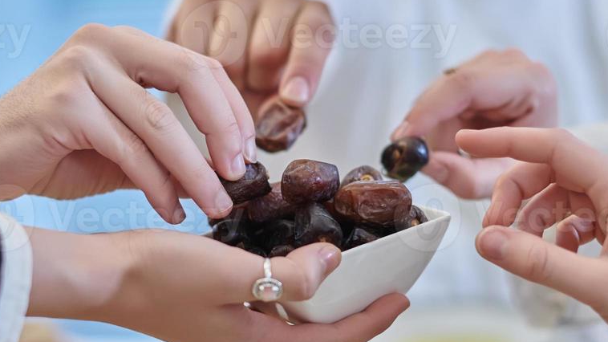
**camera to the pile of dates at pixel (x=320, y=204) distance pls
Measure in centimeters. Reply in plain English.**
The camera sees the pile of dates at pixel (x=320, y=204) at a depth of 86.5 centimeters.

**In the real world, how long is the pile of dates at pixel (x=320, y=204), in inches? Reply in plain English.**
Tip to tip, the pile of dates at pixel (x=320, y=204) measures about 4.5 inches.

